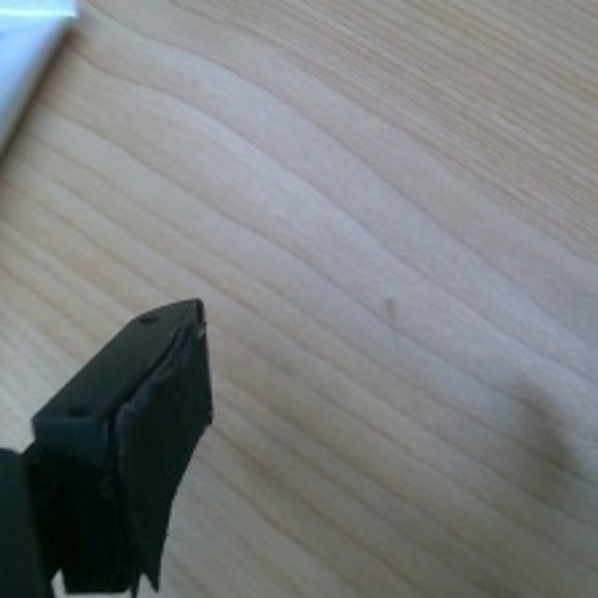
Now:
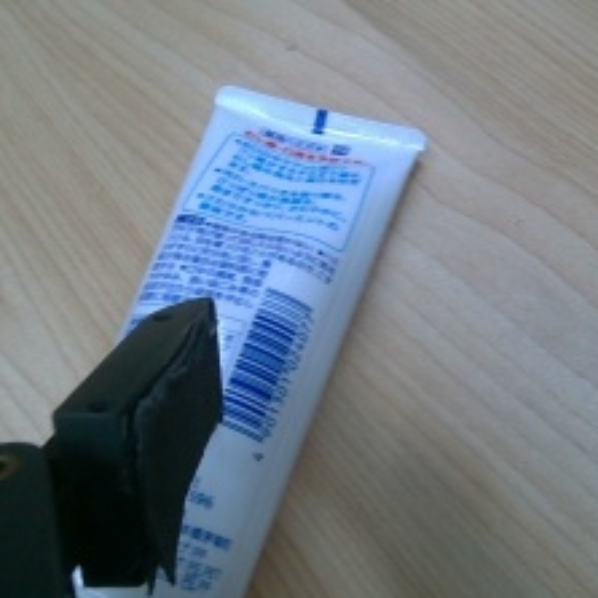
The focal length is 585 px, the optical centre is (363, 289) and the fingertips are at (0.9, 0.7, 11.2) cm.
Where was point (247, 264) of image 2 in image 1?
out of view
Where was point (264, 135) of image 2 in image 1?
out of view
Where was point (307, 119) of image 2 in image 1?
out of view
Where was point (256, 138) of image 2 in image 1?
out of view
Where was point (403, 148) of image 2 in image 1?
[47, 14]
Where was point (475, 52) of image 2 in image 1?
out of view
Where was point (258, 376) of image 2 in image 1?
out of view
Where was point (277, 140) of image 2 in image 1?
out of view
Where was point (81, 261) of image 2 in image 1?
out of view
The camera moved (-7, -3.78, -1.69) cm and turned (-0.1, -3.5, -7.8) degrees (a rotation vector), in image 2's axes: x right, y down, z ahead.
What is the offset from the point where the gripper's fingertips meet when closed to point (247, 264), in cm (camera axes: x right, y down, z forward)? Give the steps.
Match in image 1: out of view, so can't triangulate
Depth ≈ 13.1 cm
Right of the camera = (x − centre x) × depth / focal length = (247 − 363) × 13.1 / 585 = -2.6 cm
Down from the camera = (y − centre y) × depth / focal length = (264 − 289) × 13.1 / 585 = -0.6 cm
From the fingertips = (right, down, depth) − fingertips = (-2.6, -0.6, 13.1) − (0.9, 0.7, 11.2) = (-3.5, -1.3, 1.9) cm
Between the fingers? no
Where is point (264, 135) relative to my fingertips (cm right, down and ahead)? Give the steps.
Match in image 1: out of view, so can't triangulate
Depth ≈ 16.3 cm
Right of the camera = (x − centre x) × depth / focal length = (264 − 363) × 16.3 / 585 = -2.8 cm
Down from the camera = (y − centre y) × depth / focal length = (135 − 289) × 16.3 / 585 = -4.3 cm
From the fingertips = (right, down, depth) − fingertips = (-2.8, -4.3, 16.3) − (0.9, 0.7, 11.2) = (-3.7, -5.0, 5.1) cm
Between the fingers? no
